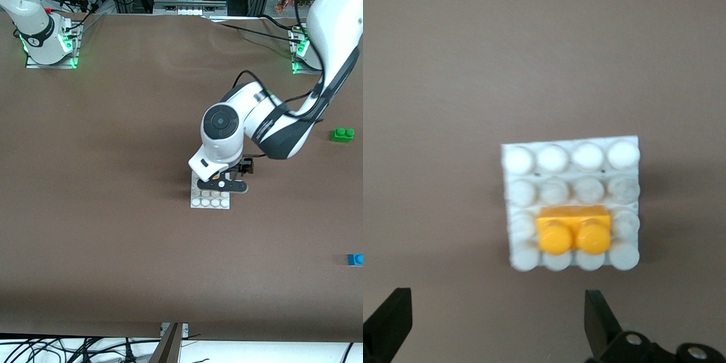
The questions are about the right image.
Prompt: how much distance between gripper fingers and the yellow block located at [574, 231]
(Unit: mm) Digits only.
Response: 108

